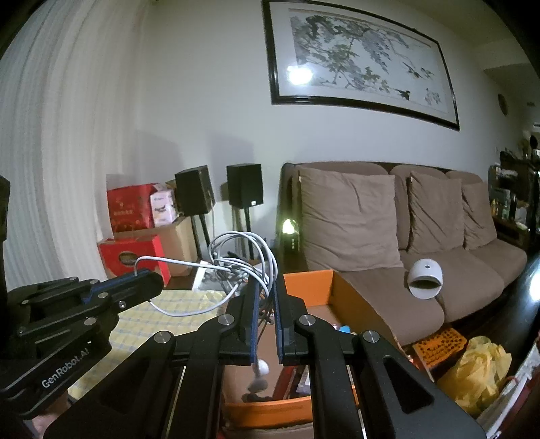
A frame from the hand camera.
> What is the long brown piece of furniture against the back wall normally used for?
Sitting or lounging on
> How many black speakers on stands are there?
Two
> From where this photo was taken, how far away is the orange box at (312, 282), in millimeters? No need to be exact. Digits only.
449
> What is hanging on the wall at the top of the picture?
It is a large framed picture of branches in a dark frame.
